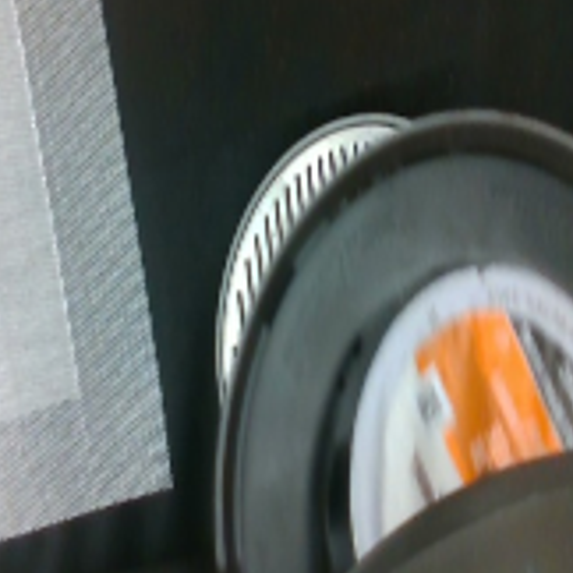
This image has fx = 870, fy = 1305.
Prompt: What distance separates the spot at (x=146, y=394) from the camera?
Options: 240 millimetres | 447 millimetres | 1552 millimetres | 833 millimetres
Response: 447 millimetres

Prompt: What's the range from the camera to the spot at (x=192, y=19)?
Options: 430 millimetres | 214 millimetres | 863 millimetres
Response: 430 millimetres

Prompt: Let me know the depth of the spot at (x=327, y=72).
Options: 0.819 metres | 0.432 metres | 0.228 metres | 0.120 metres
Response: 0.432 metres

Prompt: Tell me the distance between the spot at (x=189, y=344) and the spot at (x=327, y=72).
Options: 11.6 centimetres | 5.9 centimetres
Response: 11.6 centimetres

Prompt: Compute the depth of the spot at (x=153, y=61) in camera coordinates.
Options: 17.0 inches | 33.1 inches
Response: 17.0 inches

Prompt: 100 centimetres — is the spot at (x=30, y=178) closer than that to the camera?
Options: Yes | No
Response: Yes

